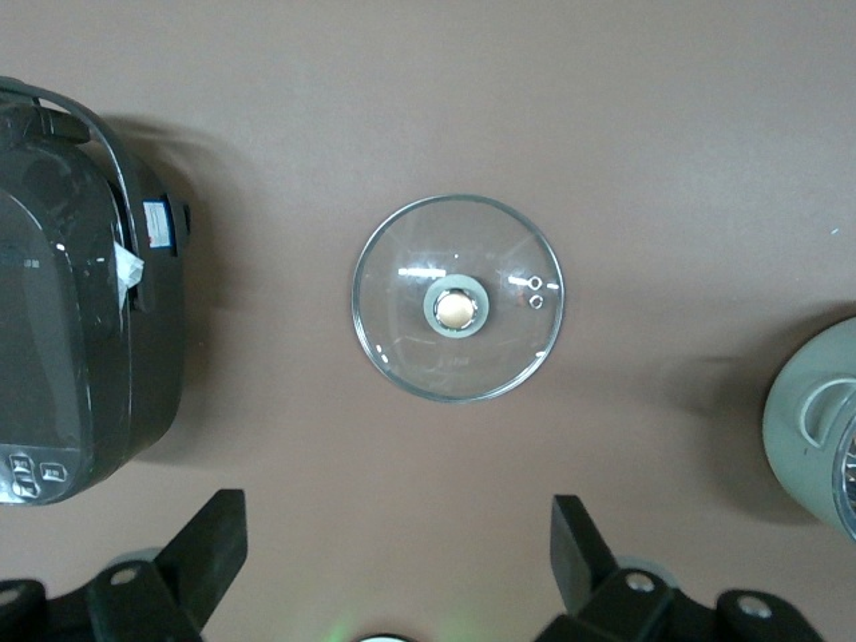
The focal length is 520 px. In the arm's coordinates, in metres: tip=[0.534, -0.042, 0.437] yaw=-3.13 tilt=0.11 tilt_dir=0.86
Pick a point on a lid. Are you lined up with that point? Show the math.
Lid: pixel (459, 300)
Where the gripper would land: (449, 321)
Offset right in the picture ≈ 0.011 m
Offset up in the picture ≈ 0.023 m
Picture right, in the arm's axes = (cos(yaw), sin(yaw)) = (cos(-3.13), sin(-3.13)) = (-1.000, -0.012)
Picture up, in the arm's axes = (-sin(yaw), cos(yaw)) = (0.012, -1.000)
Move = offset right × picture right + offset up × picture up = 0.011 × (-1.000, -0.012) + 0.023 × (0.012, -1.000) = (-0.011, -0.023) m
Goal = tip + move = (0.534, -0.042) + (-0.011, -0.023) = (0.523, -0.065) m
Distance to move = √((-0.011)² + (-0.023)²) = 0.025 m
Lined up (within 0.02 m)? 0.025 ≥ 0.02, so no
